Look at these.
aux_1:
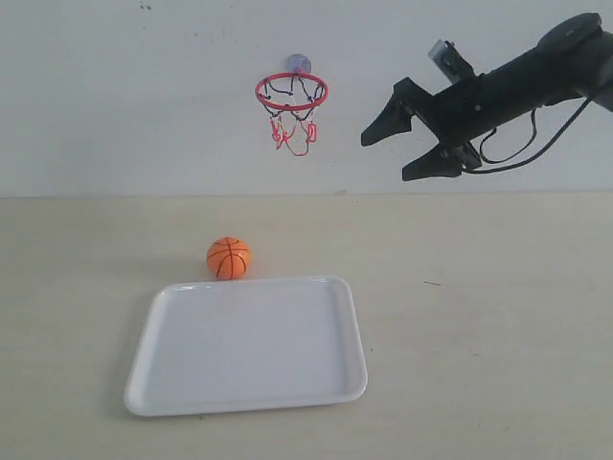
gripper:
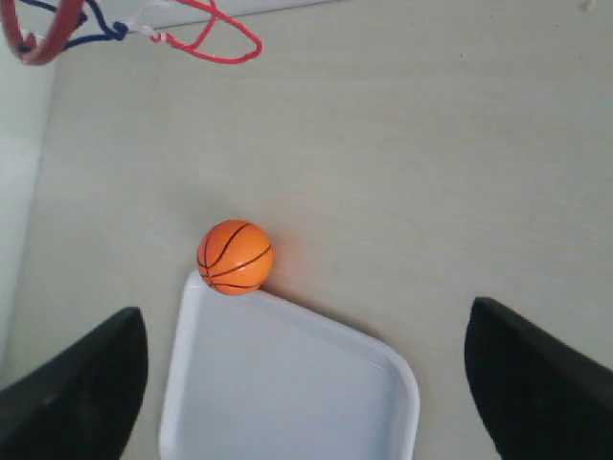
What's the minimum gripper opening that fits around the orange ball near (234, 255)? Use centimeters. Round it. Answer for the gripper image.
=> 5 cm.
